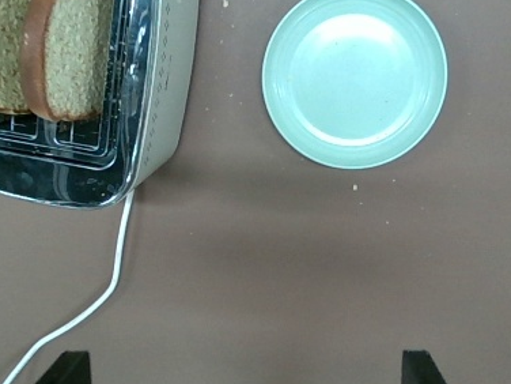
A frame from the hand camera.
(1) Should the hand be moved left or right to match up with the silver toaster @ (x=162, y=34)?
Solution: left
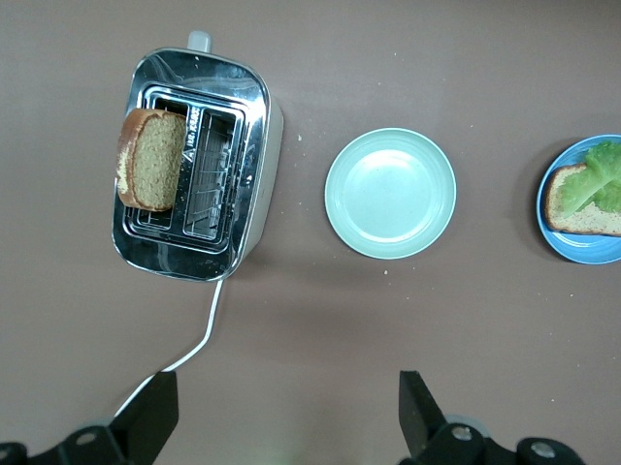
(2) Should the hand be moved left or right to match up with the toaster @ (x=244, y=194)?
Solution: left
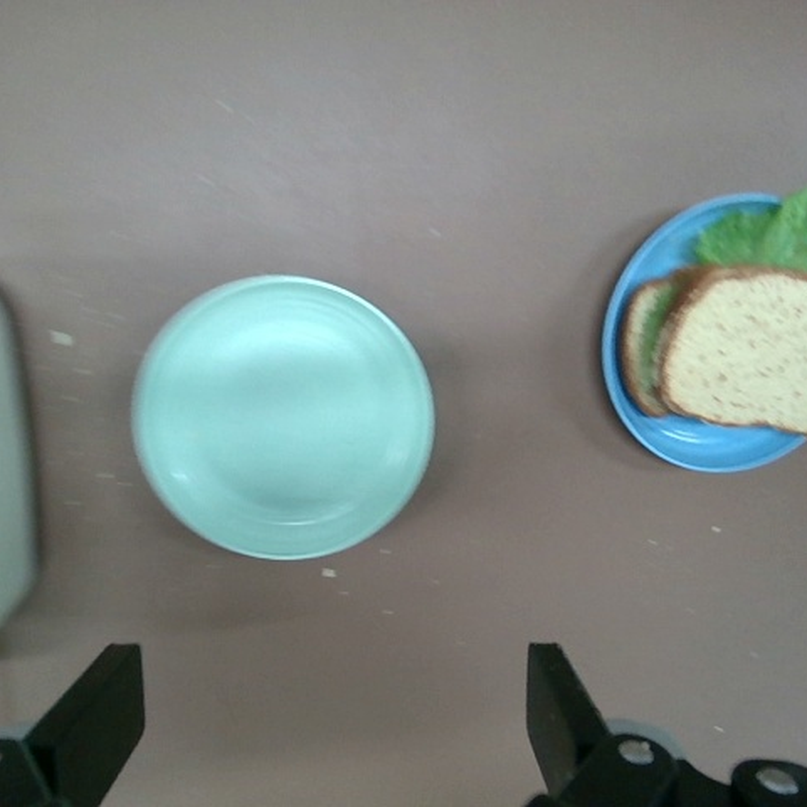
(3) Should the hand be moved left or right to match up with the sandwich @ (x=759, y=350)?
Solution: right
